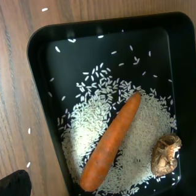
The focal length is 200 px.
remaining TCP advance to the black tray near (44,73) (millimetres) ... 135
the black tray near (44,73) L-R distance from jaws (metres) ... 0.085 to the left
